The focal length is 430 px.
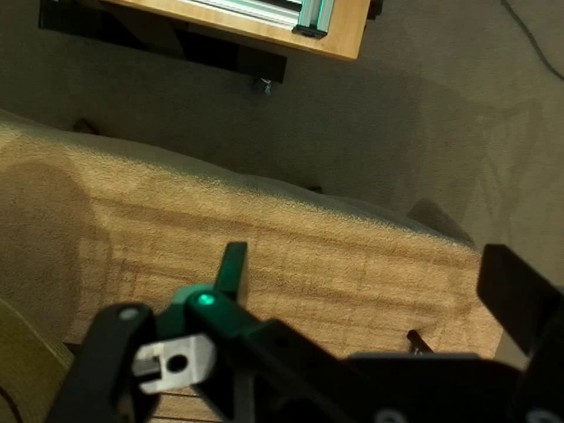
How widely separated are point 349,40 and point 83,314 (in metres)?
0.477

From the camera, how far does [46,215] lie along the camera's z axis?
0.527 metres

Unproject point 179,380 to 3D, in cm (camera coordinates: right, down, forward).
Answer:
(-2.8, 4.5, 11.6)

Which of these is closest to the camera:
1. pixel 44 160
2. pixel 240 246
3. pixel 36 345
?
pixel 240 246

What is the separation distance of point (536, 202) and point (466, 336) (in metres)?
0.882

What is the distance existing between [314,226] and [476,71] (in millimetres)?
923

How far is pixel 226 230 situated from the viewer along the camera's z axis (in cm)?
56.7

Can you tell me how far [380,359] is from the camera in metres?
0.094

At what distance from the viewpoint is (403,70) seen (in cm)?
120.1

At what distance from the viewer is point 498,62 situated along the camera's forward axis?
1.236m

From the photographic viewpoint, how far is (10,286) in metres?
0.539

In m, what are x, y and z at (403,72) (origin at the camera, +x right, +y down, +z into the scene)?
(0.339, -0.387, 1.202)

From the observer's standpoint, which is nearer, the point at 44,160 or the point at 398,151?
the point at 44,160

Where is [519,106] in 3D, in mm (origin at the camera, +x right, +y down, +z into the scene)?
(701, -309, 1276)

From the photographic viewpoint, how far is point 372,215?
0.609 m

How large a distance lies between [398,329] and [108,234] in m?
0.436

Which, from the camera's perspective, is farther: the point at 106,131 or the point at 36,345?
the point at 106,131

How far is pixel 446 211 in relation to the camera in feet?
4.321

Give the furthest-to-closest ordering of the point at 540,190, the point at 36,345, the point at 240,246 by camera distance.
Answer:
the point at 540,190 > the point at 36,345 > the point at 240,246

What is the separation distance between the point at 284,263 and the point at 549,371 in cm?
51.3

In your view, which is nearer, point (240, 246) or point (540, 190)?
point (240, 246)

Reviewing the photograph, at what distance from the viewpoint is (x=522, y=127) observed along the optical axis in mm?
1292

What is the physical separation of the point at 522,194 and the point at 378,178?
0.476 meters
